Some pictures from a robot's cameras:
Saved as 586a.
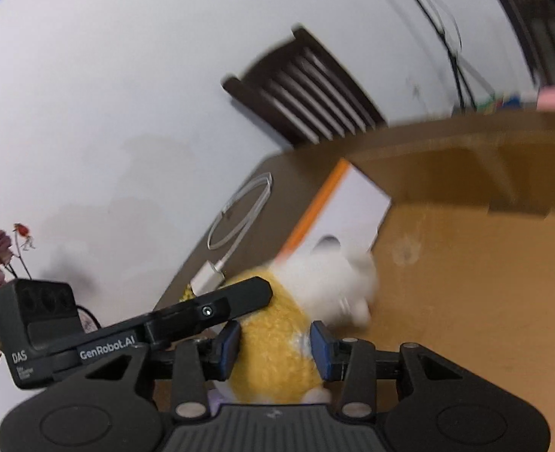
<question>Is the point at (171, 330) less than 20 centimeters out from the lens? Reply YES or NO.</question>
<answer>YES</answer>
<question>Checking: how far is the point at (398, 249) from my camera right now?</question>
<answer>25.6 centimeters</answer>
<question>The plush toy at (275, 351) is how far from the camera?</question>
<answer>12.4 centimeters</answer>
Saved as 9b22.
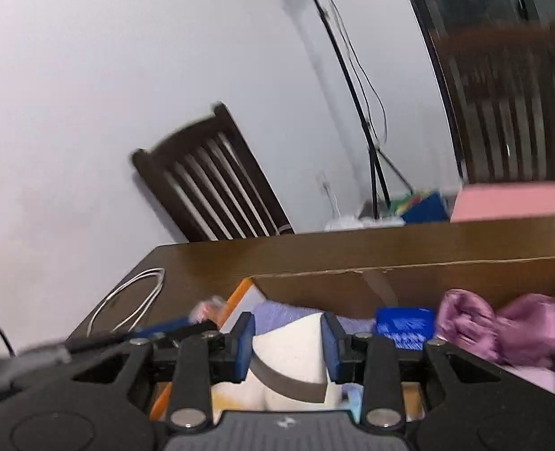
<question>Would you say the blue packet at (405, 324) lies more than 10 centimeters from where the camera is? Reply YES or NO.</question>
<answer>YES</answer>
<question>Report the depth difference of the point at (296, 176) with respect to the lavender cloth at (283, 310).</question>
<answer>109.9 centimeters</answer>
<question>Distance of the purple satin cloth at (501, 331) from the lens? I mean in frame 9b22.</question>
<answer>20.4 centimeters</answer>
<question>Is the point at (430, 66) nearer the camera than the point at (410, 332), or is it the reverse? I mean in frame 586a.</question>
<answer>The point at (410, 332)</answer>
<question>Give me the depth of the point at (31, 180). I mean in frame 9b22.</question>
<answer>57.0 centimeters</answer>
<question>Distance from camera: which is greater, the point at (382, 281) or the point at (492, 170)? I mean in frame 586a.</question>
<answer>The point at (382, 281)</answer>
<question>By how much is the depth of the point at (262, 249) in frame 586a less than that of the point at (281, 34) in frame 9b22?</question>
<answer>97.5 centimeters</answer>
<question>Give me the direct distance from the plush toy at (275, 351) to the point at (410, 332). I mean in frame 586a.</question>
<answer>12.8 centimeters</answer>
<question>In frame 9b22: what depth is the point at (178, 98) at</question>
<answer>92.9 centimeters</answer>
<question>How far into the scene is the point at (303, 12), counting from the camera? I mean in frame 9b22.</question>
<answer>146.1 centimeters</answer>
